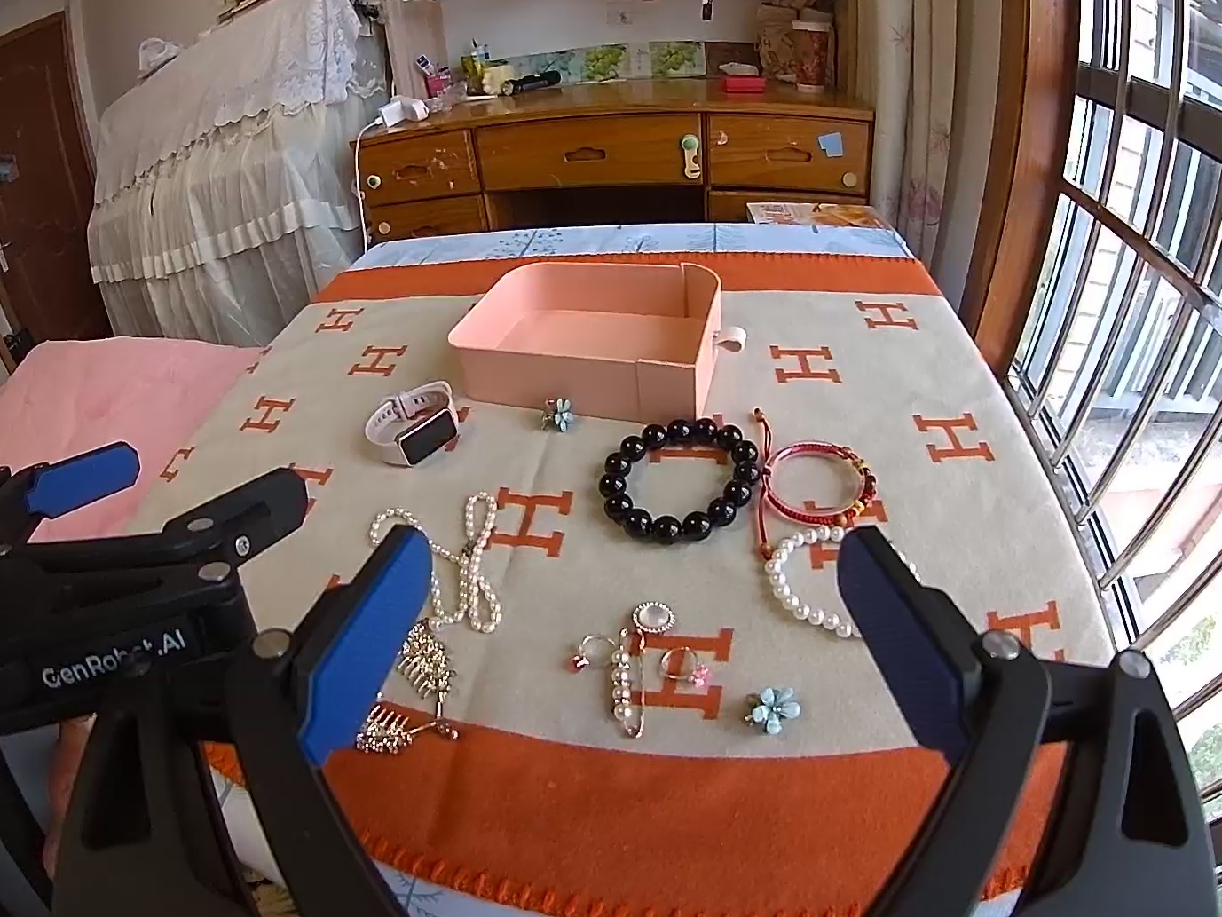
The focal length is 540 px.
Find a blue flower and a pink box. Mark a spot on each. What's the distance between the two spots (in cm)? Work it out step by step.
Blue flower: at (777, 706), depth ≈ 18.5 cm
Pink box: at (625, 341), depth ≈ 41.7 cm
Difference in the image plane ≈ 17.3 cm
Depth difference = 41.7 - 18.5 = 23.2 cm
Straight-line distance = sqrt(difference in the image plane^2 + depth difference^2) = sqrt(17.3^2 + 23.2^2) = 28.9 cm
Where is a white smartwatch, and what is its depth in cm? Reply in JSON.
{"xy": [413, 430], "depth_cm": 32.2}
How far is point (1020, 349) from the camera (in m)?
0.82
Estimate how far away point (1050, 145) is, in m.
0.61
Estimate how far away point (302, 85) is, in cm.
106.6
